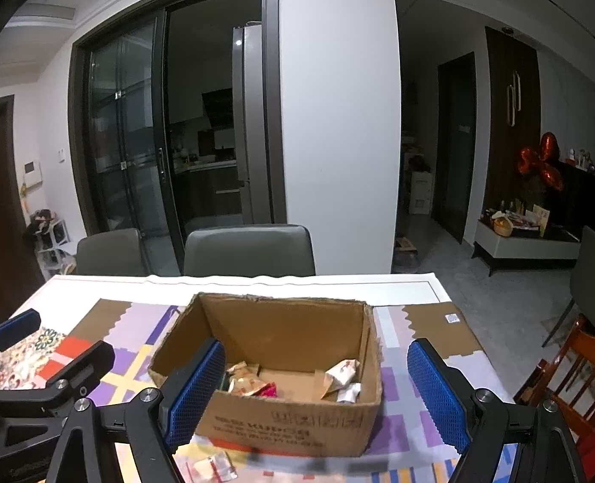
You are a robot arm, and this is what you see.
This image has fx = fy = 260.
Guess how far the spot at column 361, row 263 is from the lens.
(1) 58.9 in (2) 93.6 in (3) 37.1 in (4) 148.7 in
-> 1
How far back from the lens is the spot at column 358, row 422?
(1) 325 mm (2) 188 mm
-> 2
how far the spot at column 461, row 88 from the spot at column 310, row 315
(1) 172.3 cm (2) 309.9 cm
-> 2
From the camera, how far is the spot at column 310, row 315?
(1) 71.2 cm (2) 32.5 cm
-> 2
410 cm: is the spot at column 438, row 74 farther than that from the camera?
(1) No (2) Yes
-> 1
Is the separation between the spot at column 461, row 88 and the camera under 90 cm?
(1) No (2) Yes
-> 1
